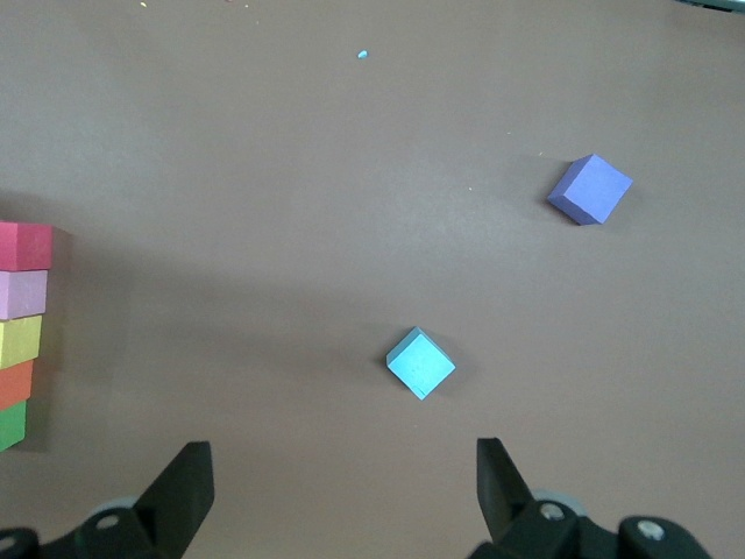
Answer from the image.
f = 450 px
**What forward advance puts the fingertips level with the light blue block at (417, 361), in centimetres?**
The light blue block at (417, 361): 38.3 cm.

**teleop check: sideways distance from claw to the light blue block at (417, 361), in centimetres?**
6.6 cm right or so.

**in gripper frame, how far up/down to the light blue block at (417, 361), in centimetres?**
Move 8.4 cm down.

